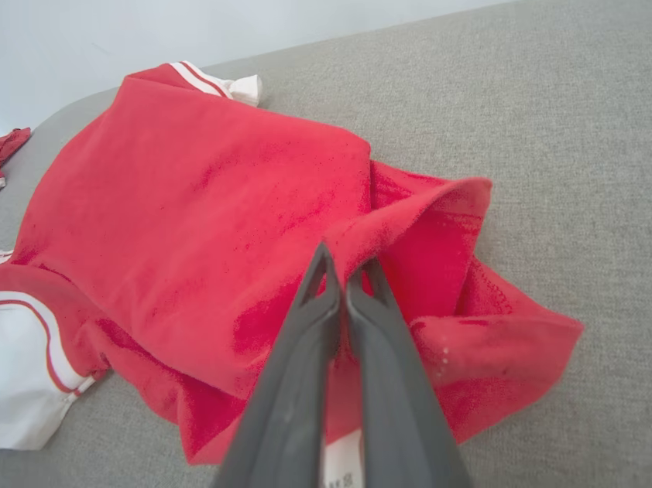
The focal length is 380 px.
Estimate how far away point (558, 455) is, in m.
0.133
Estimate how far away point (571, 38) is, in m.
0.264
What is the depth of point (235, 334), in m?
0.161
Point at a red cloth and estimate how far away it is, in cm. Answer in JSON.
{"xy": [200, 187], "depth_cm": 24.4}
